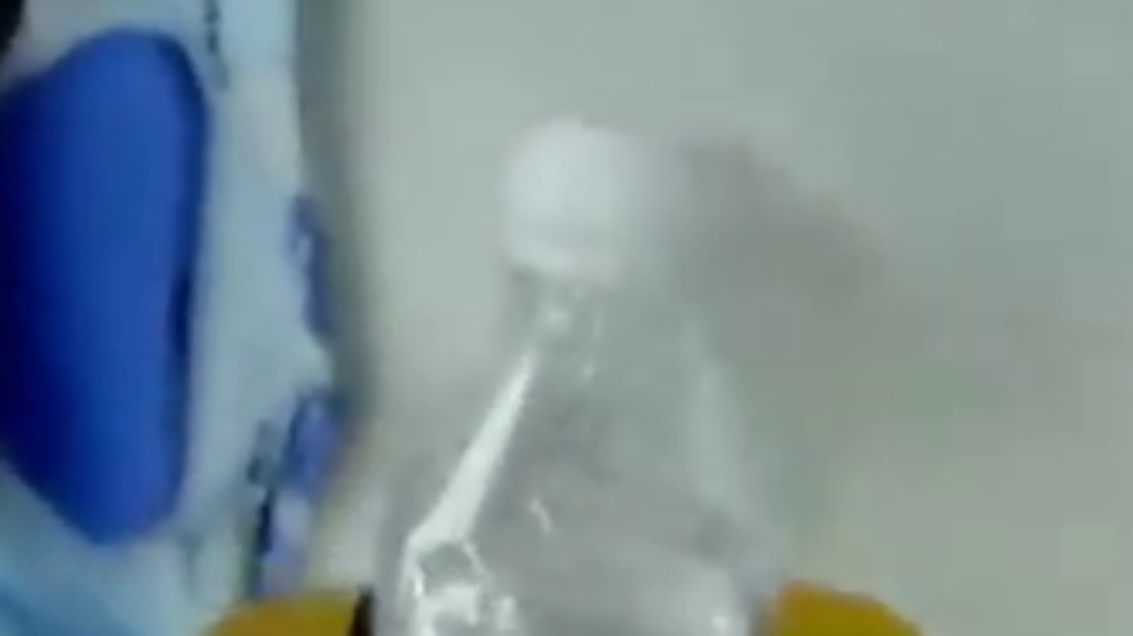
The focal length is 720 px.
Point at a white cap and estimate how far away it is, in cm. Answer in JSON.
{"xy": [597, 202], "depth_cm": 12.2}
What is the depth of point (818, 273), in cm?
11.8
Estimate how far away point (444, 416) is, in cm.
13.0
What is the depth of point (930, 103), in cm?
11.2
